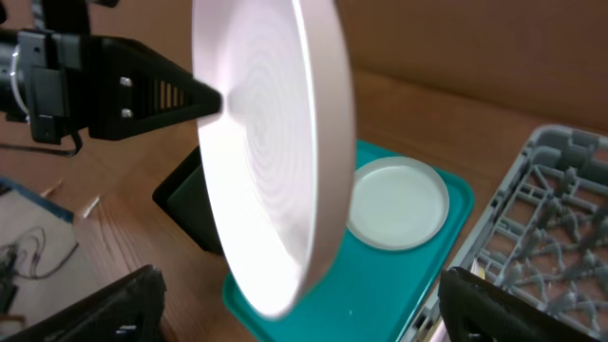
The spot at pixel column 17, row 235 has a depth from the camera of 236.6 centimeters.
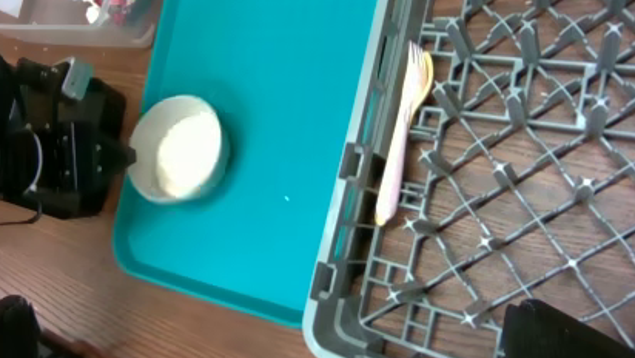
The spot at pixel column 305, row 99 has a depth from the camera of 53.0 centimeters.
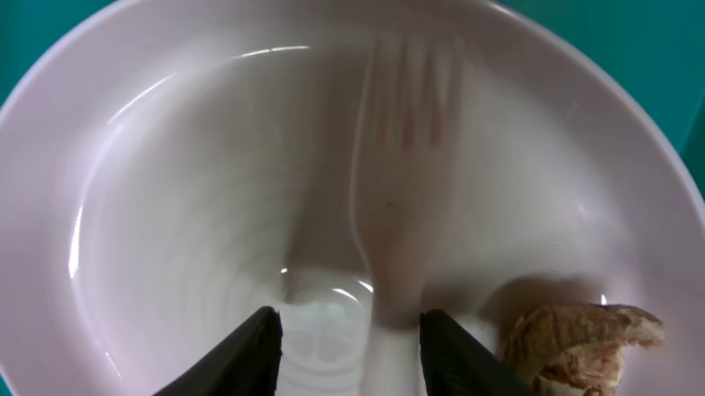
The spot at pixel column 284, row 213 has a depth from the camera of 9.8 centimeters.
